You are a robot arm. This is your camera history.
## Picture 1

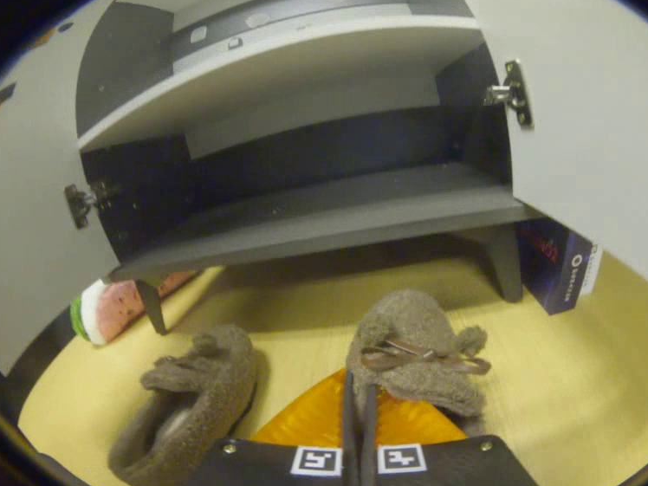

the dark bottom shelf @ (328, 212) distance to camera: 286 mm
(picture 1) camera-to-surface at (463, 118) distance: 333 mm
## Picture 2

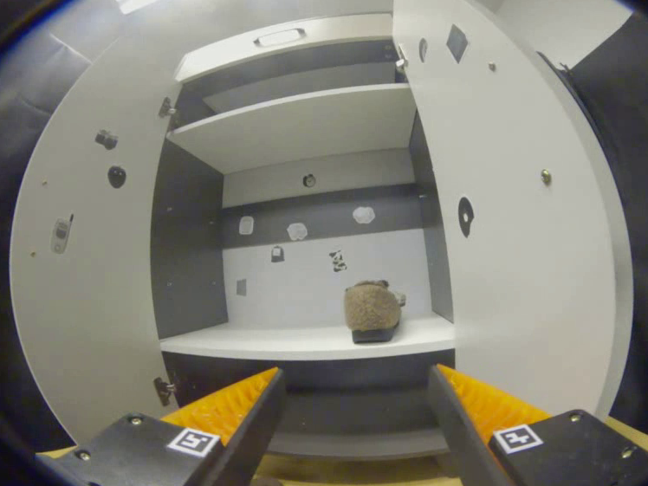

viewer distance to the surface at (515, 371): 146 mm
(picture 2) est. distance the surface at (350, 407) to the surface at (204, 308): 394 mm
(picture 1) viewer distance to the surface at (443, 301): 284 mm
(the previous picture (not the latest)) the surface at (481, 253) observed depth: 352 mm
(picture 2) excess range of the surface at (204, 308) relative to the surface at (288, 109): 102 mm
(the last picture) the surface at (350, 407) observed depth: 452 mm
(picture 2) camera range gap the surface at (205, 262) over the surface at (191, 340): 182 mm
